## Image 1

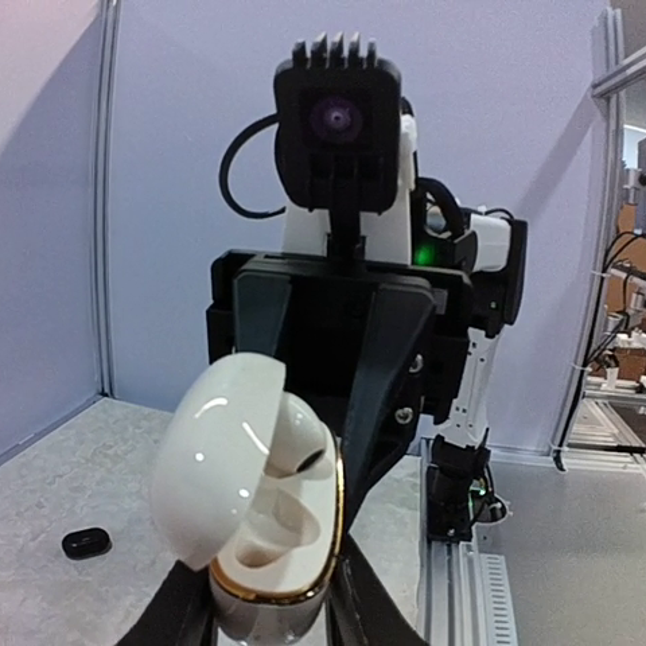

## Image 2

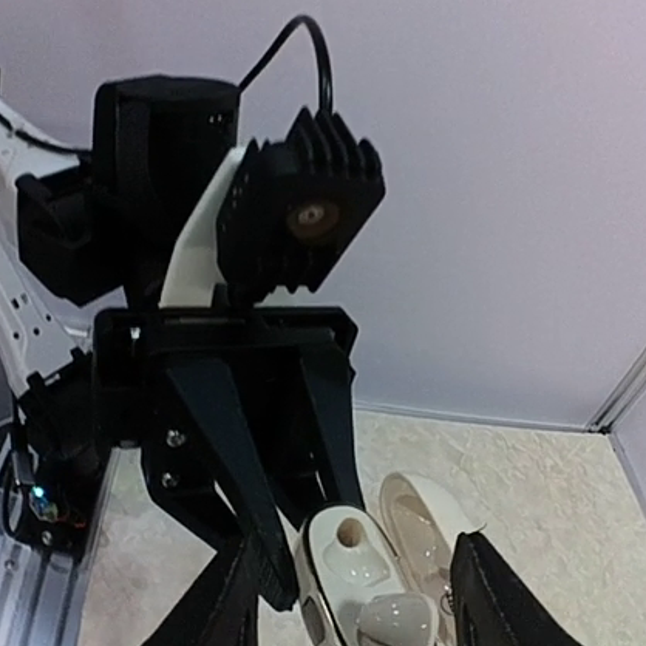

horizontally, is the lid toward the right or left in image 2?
Right
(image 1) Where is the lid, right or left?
Left
